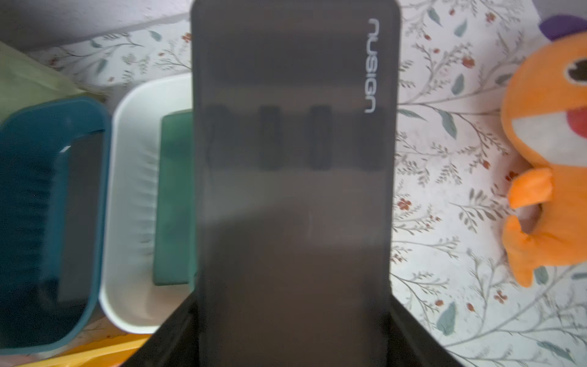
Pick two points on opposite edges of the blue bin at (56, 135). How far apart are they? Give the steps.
Physical size ≈ 24.7 cm
Edge pixels: (55, 101), (55, 348)
Size in pixels = 348 - 101 = 247 px
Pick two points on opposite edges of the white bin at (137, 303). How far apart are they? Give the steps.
Physical size ≈ 24.5 cm
Edge pixels: (144, 333), (147, 82)
Size in pixels = √((147 - 144)² + (333 - 82)²) = 251 px
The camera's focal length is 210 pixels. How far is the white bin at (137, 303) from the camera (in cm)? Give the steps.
Depth = focal length × physical size / size in pixels = 210 × 24.5 / 251 = 20.5 cm
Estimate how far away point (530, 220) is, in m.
0.23
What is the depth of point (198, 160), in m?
0.07
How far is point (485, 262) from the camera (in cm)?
22.9
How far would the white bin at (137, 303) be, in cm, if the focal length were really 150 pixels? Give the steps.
Depth = focal length × physical size / size in pixels = 150 × 24.5 / 251 = 14.6 cm
